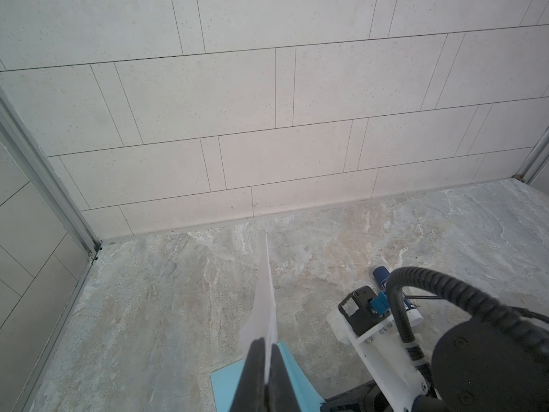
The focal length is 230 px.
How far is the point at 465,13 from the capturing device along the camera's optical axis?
464 millimetres

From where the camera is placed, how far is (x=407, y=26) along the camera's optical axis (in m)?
0.455

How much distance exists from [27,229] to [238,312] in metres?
0.412

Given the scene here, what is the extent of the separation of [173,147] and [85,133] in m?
0.155

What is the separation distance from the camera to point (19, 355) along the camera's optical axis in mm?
332

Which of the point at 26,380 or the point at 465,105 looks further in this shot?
the point at 465,105

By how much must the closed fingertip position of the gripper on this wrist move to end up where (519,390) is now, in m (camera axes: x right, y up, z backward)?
(0.113, -0.018, -0.011)

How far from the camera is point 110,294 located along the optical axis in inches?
16.14

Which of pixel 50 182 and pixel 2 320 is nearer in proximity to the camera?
pixel 2 320

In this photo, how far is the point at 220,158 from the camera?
50.7 cm

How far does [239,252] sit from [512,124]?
0.741m

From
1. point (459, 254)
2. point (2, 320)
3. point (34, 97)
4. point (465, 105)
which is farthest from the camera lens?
point (465, 105)

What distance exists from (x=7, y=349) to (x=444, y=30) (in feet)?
2.984

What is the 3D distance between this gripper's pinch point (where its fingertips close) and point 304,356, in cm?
29.1

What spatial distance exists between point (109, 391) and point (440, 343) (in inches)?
15.76

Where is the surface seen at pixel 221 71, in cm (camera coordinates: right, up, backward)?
(-9.7, 22.5, -42.1)

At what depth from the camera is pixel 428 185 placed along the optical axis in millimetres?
687

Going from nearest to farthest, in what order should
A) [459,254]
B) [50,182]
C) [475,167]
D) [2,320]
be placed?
[2,320]
[50,182]
[459,254]
[475,167]

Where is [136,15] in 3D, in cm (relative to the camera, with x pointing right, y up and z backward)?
(-21.2, 27.1, -35.4)

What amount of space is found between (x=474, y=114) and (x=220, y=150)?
1.977ft

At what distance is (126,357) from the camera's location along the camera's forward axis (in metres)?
0.328

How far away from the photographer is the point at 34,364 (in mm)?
352

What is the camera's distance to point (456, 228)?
54.4cm

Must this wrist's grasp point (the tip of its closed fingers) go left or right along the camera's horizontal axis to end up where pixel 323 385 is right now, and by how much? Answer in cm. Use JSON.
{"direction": "right", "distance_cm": 7.3}

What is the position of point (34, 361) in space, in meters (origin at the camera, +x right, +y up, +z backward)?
(-0.413, -0.249, -0.354)

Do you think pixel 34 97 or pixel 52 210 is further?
pixel 52 210

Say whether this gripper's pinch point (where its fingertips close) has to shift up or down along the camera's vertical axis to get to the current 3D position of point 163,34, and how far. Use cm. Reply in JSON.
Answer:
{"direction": "up", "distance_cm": 31.3}
